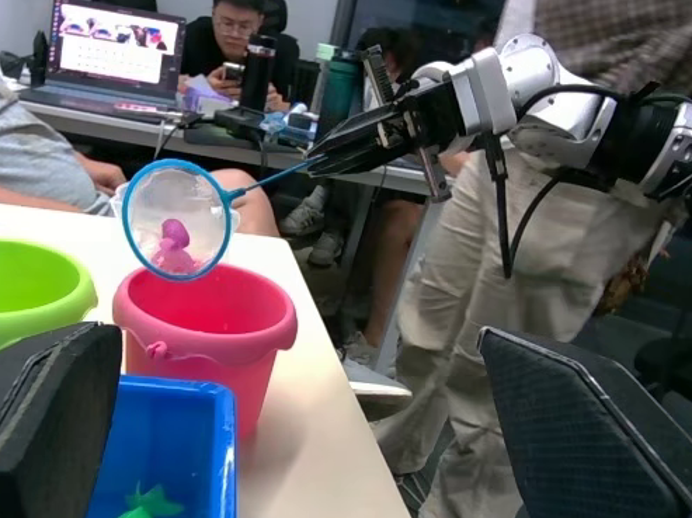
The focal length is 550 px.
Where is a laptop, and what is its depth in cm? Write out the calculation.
Location: (114, 59)
Edge pixels: (49, 49), (179, 73)
Apparent span = √((179 - 49)² + (73 - 49)²) = 132 px
True span ≈ 32.3 cm
Distance = focal length × true span / apparent span = 550 × 32.3 / 132 = 134.6 cm
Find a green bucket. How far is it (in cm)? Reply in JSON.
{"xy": [24, 287], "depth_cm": 38.3}
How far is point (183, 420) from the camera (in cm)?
29.1
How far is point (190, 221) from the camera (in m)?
0.36
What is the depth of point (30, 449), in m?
0.06
